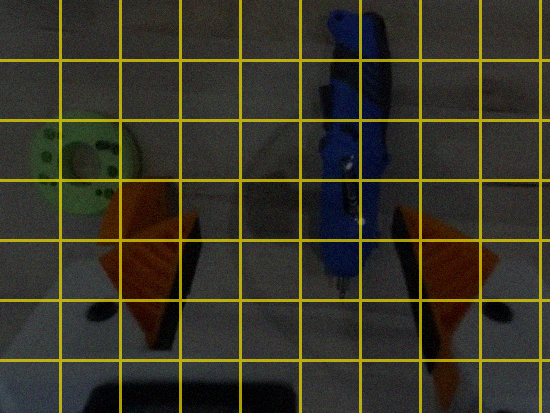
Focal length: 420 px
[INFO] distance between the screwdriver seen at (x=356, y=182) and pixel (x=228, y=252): 0.133m
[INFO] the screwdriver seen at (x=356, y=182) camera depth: 0.312m
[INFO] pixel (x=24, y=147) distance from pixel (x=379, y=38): 0.316m
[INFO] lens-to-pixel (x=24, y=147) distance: 0.377m
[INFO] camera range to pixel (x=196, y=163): 0.365m
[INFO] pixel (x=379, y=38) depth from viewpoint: 0.306m
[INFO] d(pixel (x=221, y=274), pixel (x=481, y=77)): 0.276m
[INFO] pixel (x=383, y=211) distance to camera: 0.357m
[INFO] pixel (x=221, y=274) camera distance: 0.377m
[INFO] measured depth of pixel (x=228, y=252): 0.374m
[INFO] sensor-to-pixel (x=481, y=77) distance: 0.334m
